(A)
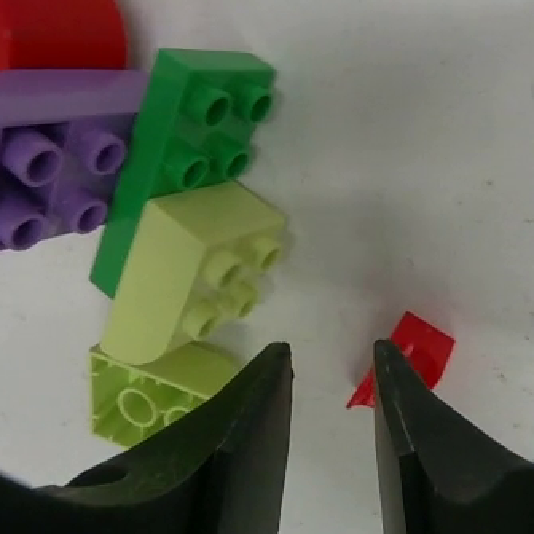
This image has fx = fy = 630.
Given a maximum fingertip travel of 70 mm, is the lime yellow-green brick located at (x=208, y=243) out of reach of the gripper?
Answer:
no
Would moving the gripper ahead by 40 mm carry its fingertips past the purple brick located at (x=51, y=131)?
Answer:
yes
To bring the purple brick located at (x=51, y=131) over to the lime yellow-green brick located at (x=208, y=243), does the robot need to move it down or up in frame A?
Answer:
down
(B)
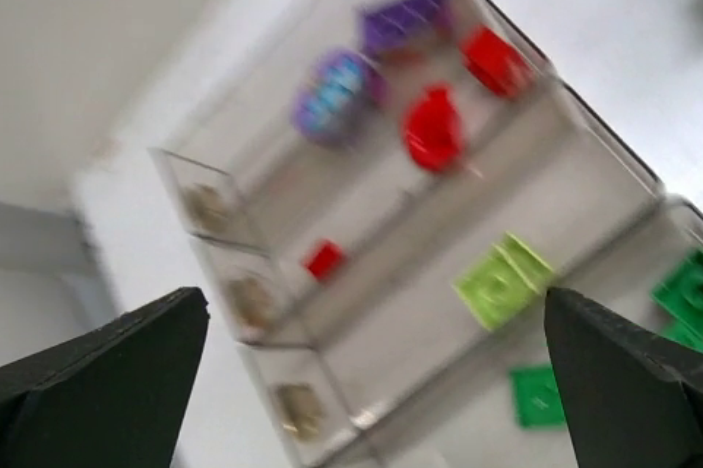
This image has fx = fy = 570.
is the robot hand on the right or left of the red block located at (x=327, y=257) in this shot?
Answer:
right
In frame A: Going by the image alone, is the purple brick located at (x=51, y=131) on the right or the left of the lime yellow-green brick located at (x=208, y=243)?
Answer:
left
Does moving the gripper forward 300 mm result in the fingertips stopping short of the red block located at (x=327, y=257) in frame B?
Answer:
no
